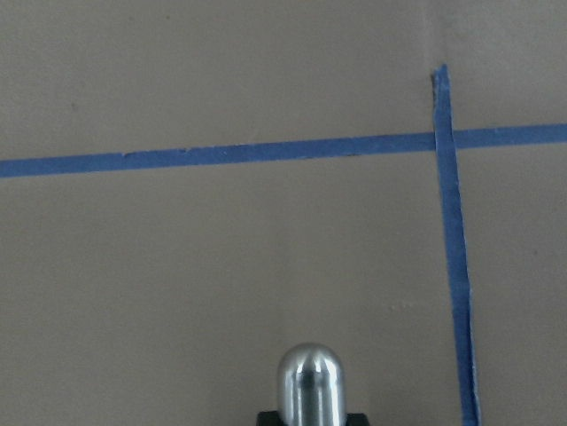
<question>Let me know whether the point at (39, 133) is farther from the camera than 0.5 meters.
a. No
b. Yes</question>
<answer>a</answer>
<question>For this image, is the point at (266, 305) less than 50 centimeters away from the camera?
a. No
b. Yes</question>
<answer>b</answer>
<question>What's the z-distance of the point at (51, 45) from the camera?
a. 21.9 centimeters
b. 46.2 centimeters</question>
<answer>a</answer>
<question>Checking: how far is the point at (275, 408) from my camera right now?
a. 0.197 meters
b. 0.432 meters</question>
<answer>a</answer>
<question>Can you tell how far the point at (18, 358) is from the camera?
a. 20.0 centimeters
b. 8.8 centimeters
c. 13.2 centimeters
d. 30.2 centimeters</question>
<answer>a</answer>
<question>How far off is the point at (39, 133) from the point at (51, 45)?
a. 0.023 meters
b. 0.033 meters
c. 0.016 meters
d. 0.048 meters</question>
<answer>d</answer>
